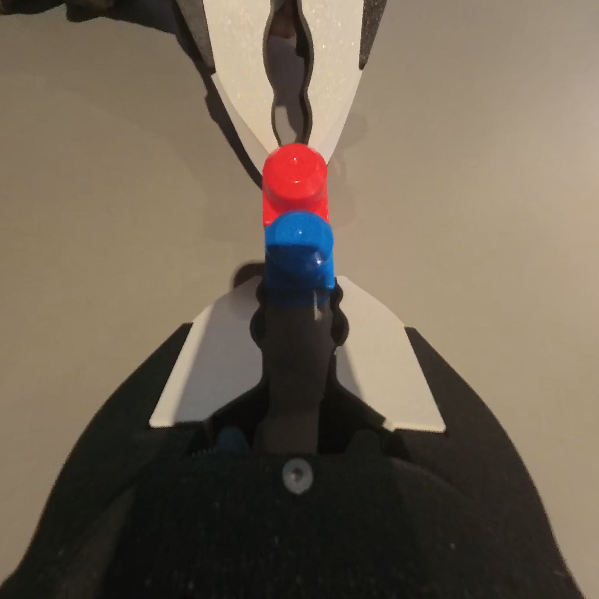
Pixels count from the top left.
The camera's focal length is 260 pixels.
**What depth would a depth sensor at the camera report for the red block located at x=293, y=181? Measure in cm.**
About 10.3cm

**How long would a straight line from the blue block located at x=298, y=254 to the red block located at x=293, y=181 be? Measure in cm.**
About 3.1cm

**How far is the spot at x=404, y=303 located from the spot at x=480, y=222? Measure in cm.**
About 7.6cm

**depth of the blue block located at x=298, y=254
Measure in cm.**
About 9.6cm

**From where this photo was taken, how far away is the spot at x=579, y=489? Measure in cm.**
About 13.2cm

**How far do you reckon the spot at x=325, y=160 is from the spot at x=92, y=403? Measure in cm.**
About 18.0cm

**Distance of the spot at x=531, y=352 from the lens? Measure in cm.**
About 14.7cm

